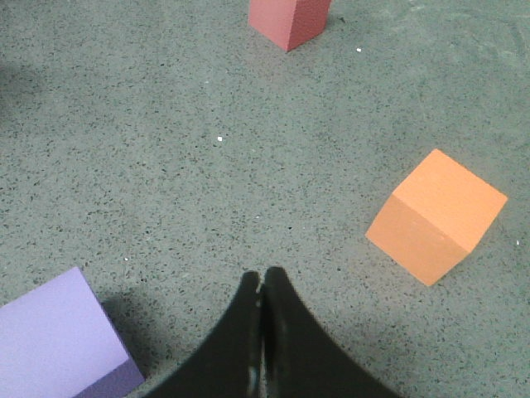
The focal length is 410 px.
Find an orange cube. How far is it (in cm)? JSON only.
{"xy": [433, 220], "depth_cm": 26.5}
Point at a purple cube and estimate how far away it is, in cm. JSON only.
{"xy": [63, 350], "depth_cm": 19.8}
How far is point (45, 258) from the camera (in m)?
0.28
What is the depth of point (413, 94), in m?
0.43
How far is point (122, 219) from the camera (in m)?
0.31
